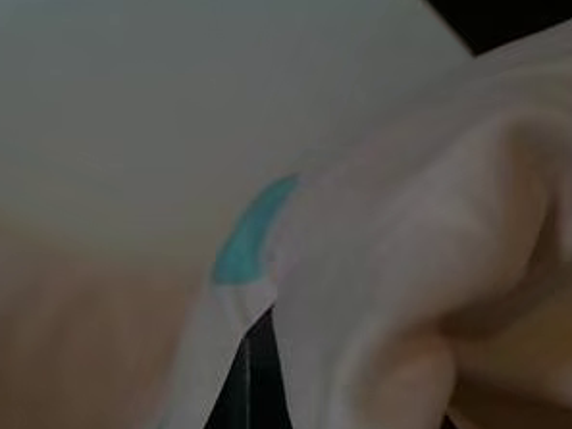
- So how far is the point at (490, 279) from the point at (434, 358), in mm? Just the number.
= 9
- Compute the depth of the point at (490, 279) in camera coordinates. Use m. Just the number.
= 0.075
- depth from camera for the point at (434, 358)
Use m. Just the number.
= 0.073
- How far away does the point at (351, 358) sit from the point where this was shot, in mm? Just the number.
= 71
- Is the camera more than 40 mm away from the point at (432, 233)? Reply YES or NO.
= YES.
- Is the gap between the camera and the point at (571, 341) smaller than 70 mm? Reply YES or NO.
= NO.
